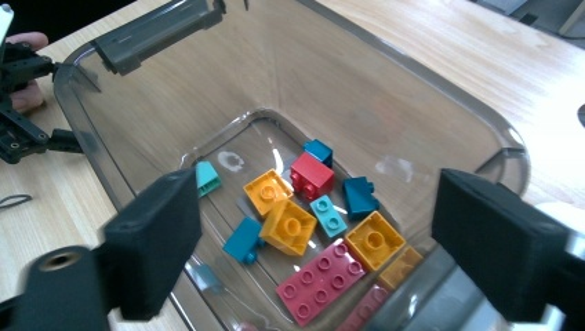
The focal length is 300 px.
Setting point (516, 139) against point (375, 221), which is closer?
point (516, 139)

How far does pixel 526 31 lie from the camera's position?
1.163 feet

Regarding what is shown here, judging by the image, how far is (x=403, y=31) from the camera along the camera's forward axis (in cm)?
36.9

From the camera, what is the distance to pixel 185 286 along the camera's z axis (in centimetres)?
11.5

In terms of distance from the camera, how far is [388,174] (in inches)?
9.26

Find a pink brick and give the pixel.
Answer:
[366, 311]

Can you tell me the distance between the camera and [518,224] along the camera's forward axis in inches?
2.39

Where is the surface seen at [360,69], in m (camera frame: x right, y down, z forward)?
(0.044, -0.061, 0.190)

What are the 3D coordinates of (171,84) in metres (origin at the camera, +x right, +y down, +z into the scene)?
(-0.099, -0.066, 0.246)

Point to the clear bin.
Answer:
[414,88]

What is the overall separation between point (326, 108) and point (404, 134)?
0.264ft

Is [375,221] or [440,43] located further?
[440,43]

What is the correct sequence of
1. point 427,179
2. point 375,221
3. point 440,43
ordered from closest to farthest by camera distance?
point 427,179 → point 375,221 → point 440,43

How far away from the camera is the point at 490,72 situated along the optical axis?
12.87 inches

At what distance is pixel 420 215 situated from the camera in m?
0.220

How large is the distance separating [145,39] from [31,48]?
208mm

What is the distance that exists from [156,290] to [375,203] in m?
0.201

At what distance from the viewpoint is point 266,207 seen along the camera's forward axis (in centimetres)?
24.9

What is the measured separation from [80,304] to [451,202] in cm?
8.7
